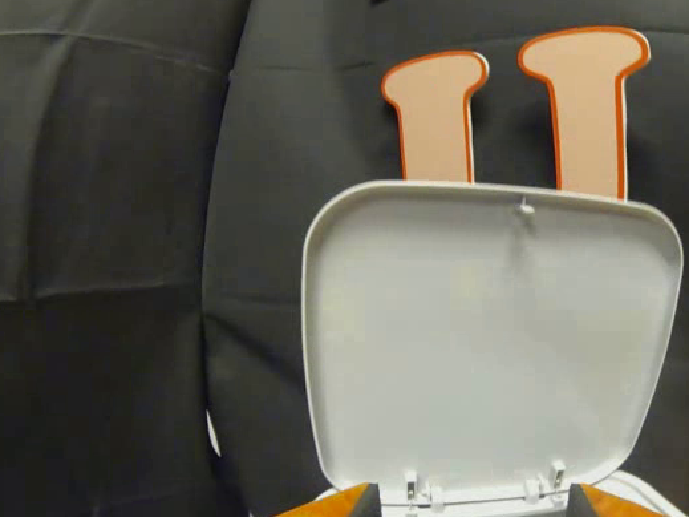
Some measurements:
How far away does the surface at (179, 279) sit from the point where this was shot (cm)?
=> ~66.8 centimetres
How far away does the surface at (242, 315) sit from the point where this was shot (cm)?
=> ~67.7 centimetres
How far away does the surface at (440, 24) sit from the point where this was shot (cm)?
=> ~49.5 centimetres
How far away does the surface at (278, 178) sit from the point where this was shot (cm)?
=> ~64.2 centimetres
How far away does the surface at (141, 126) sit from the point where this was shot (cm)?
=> ~58.8 centimetres
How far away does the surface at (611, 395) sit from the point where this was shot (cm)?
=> ~20.9 centimetres
